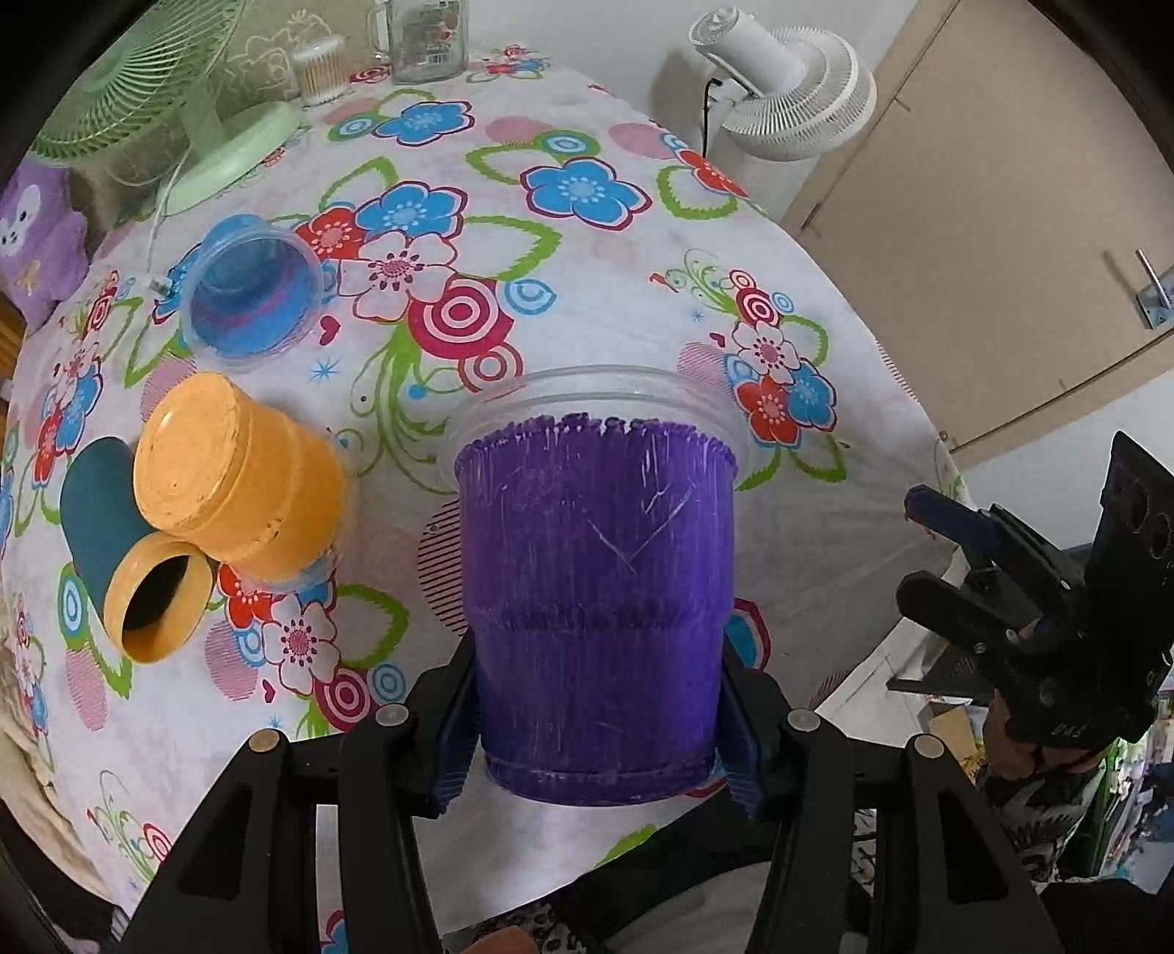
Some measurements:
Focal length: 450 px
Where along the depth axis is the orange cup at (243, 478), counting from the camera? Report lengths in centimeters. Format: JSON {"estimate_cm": 10.6}
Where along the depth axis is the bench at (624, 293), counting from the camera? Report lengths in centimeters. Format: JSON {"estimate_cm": 22.2}
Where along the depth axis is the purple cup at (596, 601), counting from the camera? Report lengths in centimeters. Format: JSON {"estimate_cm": 7.7}
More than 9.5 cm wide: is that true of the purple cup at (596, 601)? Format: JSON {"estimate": false}
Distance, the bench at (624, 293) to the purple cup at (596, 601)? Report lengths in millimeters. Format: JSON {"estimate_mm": 197}
